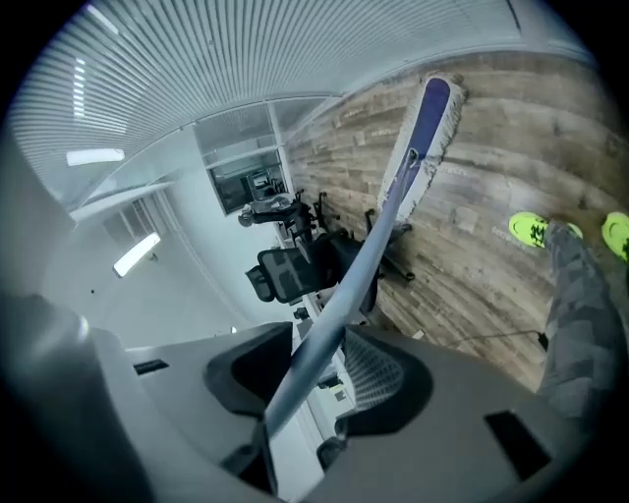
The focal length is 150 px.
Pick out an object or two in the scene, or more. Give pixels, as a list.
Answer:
- pole (359,271)

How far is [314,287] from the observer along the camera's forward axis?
1.349 metres

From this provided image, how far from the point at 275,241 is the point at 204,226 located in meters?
1.901

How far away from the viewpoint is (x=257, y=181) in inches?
140.11

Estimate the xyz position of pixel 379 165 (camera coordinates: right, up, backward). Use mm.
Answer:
(467, 672, -988)

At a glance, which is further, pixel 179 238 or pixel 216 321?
pixel 216 321

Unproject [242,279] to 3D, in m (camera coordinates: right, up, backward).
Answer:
(-2.289, -0.771, -4.173)

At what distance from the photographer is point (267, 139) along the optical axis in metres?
2.038

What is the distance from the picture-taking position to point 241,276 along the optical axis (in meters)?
4.120

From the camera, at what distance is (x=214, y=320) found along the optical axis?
140.91 inches

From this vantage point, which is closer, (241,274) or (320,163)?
(320,163)

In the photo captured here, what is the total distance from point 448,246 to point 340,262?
754 mm

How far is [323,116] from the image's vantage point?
4.211 ft

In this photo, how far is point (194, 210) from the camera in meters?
2.890

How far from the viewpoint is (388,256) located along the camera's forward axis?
1.309m

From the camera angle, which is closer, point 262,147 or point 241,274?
point 262,147

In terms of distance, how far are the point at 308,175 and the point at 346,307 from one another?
2699 mm

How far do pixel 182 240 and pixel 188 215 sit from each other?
607mm
